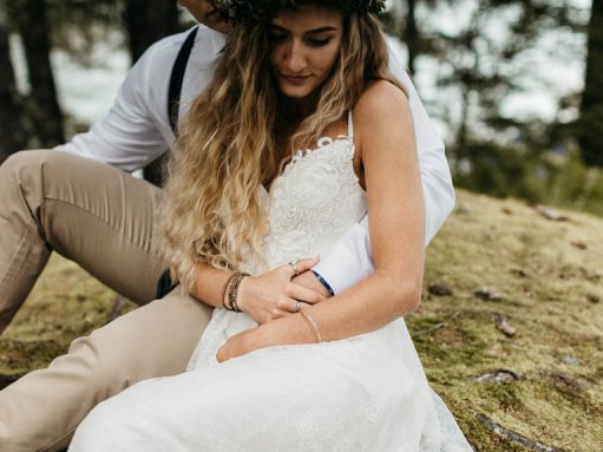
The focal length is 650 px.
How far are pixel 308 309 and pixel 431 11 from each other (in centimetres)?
840

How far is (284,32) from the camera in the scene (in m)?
2.24

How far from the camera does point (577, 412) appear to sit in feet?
8.13

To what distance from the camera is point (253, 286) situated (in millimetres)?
2163

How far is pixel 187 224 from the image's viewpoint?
2.32 meters

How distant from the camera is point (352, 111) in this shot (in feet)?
7.36

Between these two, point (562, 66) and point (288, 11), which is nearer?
point (288, 11)

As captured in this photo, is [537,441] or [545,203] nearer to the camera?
[537,441]

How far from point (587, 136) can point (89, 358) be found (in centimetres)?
798

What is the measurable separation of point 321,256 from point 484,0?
301 inches

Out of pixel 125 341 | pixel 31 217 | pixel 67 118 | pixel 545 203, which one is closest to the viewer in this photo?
pixel 125 341

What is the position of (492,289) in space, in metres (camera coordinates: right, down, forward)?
(1.06, 0.35, 3.58)

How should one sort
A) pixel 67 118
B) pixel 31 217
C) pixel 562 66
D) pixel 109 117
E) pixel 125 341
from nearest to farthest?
1. pixel 125 341
2. pixel 31 217
3. pixel 109 117
4. pixel 562 66
5. pixel 67 118

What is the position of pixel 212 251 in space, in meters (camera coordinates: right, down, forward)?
(-0.33, 0.10, 2.39)

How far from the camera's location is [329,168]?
7.32ft

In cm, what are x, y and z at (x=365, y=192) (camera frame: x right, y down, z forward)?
(22, -12, 228)

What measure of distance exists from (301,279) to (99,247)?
90cm

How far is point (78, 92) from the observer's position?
41.2 feet

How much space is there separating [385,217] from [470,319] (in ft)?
4.63

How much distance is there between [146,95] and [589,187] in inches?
244

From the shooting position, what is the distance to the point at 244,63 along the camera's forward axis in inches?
92.4

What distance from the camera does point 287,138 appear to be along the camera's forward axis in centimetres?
241

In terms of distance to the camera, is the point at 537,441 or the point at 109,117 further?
the point at 109,117
